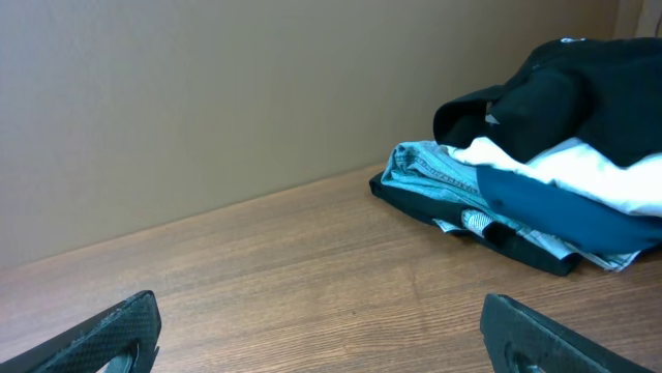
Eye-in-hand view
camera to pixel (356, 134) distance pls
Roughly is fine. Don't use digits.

five hundred ninety-seven millimetres

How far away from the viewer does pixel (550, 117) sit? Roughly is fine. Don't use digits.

two hundred ninety-six millimetres

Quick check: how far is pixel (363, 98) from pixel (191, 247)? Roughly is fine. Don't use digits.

three hundred seventy-six millimetres

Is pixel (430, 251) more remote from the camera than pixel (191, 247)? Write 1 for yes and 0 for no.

0

